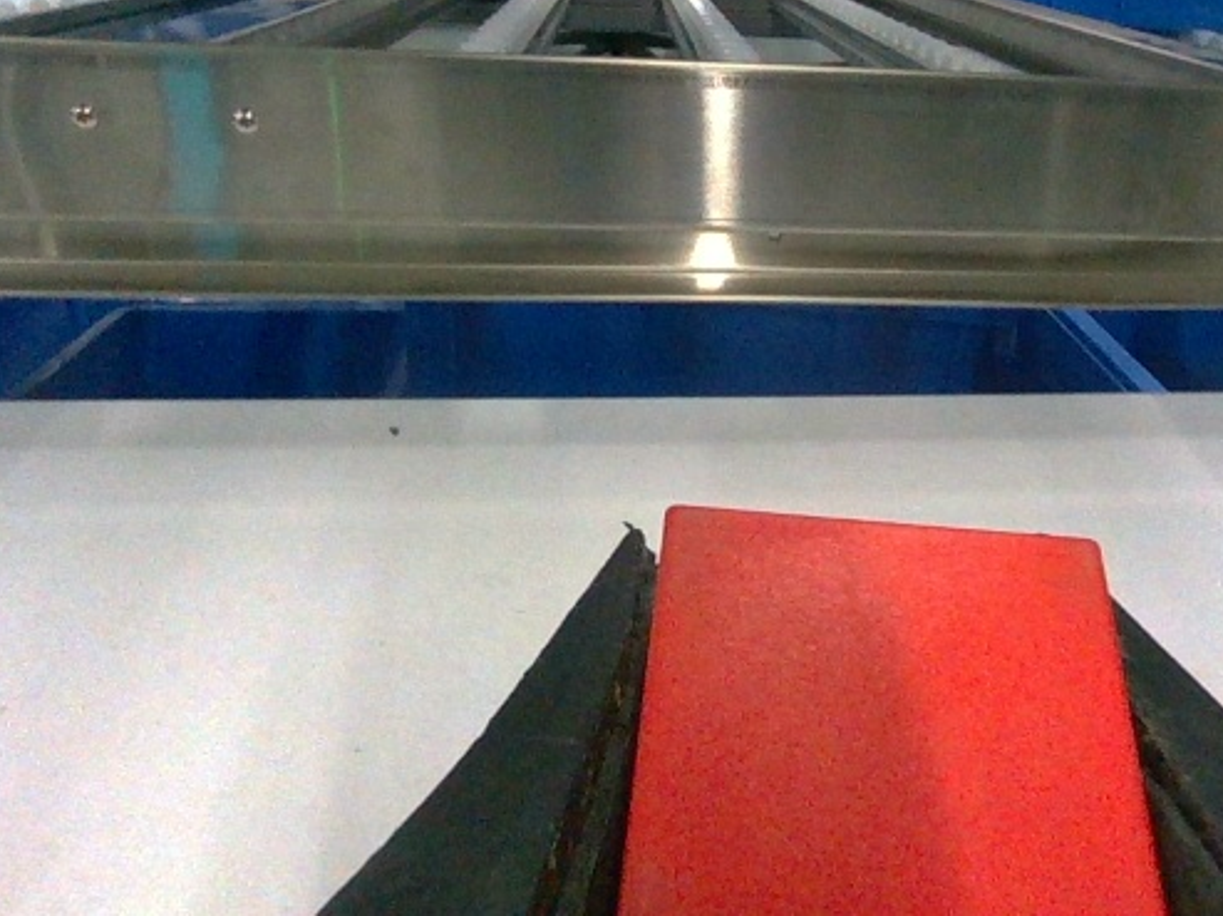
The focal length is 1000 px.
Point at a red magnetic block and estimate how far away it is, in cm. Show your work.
Location: (879, 731)
Edges: (641, 711), (1132, 711)
Size in the image = 1132 − 641 = 491 px
Actual size ≈ 3.5 cm
Distance = focal length × actual size ÷ size in the image = 1000 × 3.5 ÷ 491 = 7.1 cm
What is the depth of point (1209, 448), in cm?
50.6
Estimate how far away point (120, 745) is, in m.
0.32
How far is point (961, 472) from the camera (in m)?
0.47
